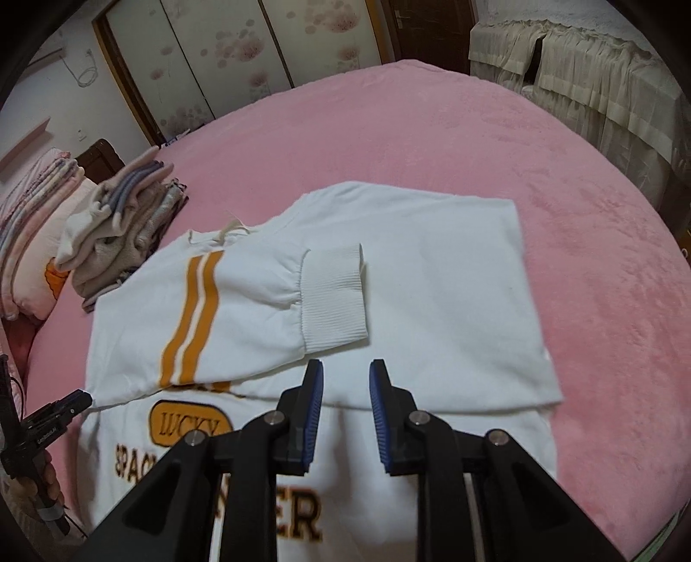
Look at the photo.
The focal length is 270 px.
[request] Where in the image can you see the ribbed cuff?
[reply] (334,298)
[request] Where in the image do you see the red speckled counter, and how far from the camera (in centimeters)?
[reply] No red speckled counter visible
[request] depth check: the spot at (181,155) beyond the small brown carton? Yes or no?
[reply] Can't see any small brown carton
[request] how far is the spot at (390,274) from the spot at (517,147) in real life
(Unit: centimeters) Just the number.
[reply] 28
